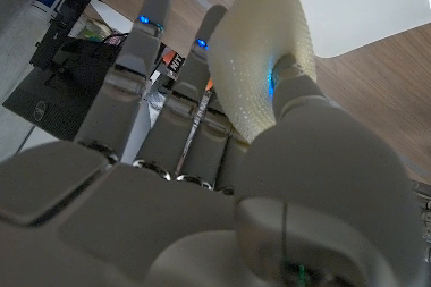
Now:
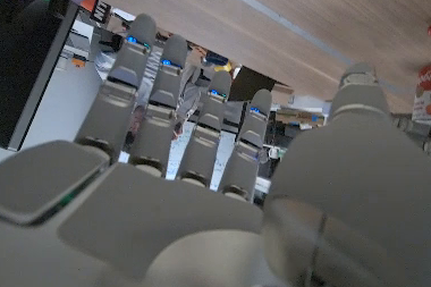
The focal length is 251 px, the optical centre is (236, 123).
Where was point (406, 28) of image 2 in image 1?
[426, 118]
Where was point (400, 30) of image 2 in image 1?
[421, 118]
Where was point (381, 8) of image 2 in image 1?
[404, 99]
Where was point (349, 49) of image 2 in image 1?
[378, 126]
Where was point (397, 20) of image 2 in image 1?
[417, 110]
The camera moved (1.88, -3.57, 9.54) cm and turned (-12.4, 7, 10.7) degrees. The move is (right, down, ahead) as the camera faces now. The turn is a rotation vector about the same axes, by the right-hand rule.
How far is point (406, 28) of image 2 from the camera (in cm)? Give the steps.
Same point in image 1: (426, 118)
Lens distortion: small, but non-square pixels can throw off triangulation
Depth by eye ≈ 33.2 cm
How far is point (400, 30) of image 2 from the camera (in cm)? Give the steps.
Same point in image 1: (421, 118)
Lens distortion: small, but non-square pixels can throw off triangulation
Depth by eye ≈ 33.7 cm
